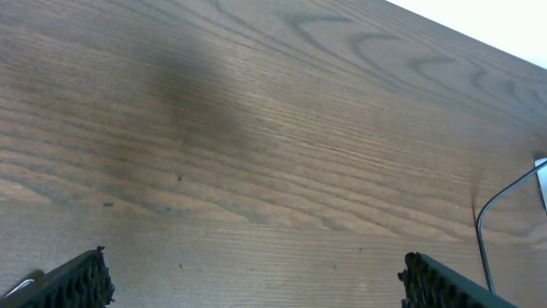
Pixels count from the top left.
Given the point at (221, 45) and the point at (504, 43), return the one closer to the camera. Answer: point at (221, 45)
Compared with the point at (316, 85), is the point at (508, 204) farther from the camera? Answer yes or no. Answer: yes
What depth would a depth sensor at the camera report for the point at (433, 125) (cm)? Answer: 45.3
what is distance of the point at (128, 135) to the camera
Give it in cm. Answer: 27.7
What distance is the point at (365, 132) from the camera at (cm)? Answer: 39.5
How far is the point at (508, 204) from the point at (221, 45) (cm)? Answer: 45.9
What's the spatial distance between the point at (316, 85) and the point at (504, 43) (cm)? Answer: 42.9
